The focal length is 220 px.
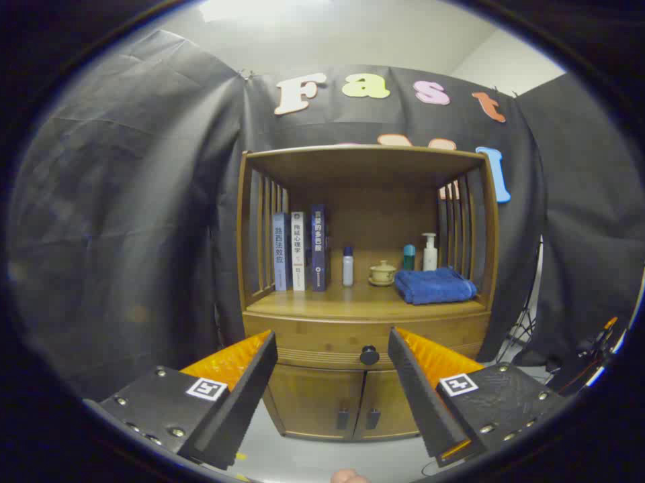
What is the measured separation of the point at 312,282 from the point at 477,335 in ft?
1.478

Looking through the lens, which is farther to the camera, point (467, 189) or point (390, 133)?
point (390, 133)

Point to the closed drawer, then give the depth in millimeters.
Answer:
(362, 341), 374 millimeters

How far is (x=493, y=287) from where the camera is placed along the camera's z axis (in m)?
0.347

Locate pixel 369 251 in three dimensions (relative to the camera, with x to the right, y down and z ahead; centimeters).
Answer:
(16.1, 3.7, 73.7)

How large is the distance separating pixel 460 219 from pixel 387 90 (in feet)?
2.429

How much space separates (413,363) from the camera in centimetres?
8.9

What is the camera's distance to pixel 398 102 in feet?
2.378

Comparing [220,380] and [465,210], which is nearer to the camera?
[220,380]

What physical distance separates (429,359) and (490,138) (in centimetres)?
113.0

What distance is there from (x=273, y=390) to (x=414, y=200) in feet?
2.605

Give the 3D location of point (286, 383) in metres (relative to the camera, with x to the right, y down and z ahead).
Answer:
(-0.088, 0.373, 0.401)

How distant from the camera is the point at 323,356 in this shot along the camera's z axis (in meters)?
0.384

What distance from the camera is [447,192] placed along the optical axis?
60.8 cm

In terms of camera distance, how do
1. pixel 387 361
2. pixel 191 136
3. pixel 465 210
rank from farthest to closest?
1. pixel 191 136
2. pixel 465 210
3. pixel 387 361

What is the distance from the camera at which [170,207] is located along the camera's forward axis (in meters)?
0.547

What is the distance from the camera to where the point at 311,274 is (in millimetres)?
645

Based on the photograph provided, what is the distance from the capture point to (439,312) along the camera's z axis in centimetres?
37.2
